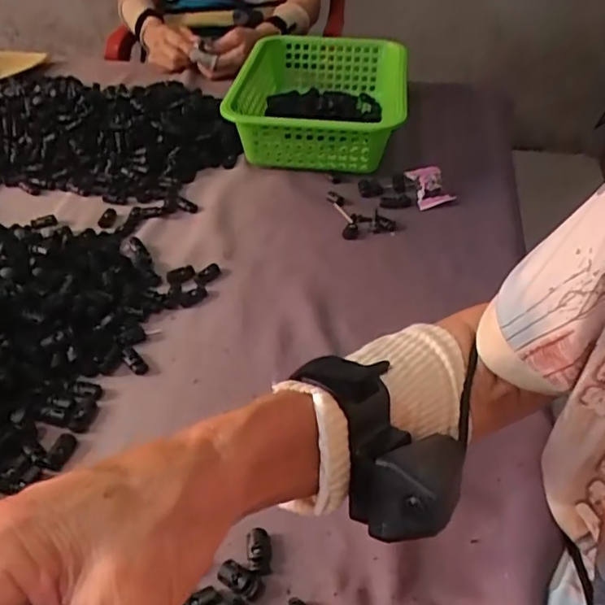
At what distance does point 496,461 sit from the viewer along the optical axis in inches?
17.02

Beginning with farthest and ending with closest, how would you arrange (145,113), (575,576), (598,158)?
(598,158) > (145,113) > (575,576)

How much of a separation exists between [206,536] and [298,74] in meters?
0.839

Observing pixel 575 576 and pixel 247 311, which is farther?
pixel 247 311

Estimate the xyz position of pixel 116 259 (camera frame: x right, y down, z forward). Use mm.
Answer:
(-184, -42, 574)

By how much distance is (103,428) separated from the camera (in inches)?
17.86

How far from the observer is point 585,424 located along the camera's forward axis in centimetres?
30.8

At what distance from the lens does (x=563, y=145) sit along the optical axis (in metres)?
1.731

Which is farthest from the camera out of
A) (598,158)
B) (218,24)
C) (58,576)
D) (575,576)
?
(598,158)

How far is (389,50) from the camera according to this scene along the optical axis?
0.856 metres

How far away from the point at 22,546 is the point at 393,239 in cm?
53.3

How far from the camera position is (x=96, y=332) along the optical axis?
1.654ft

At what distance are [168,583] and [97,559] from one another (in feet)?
0.069

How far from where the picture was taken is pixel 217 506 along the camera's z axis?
19.2 cm

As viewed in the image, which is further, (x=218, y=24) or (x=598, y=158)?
(x=598, y=158)

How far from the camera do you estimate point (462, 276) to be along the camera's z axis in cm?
59.8

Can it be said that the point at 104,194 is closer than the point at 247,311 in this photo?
No

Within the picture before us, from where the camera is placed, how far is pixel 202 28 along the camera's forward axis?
103.2cm

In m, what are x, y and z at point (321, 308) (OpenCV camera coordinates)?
(0.019, 0.006, 0.566)

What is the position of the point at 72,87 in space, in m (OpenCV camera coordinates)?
(-0.304, -0.285, 0.768)

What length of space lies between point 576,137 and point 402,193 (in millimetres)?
1266

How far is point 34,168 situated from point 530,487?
648 mm

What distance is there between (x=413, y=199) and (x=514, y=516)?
0.404m
